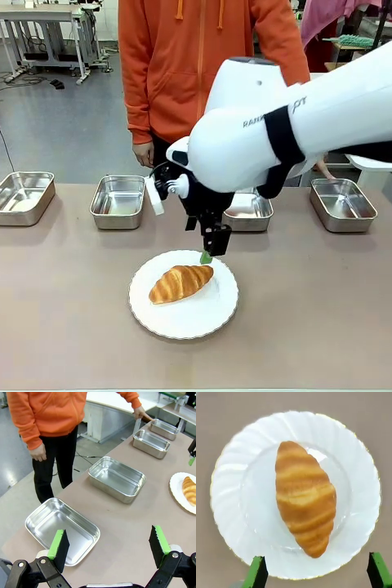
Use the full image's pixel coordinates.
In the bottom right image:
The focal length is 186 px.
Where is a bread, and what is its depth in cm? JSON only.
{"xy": [304, 496], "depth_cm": 19.4}
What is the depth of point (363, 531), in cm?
24.0
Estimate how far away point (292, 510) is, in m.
0.20
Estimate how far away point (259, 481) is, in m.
0.23
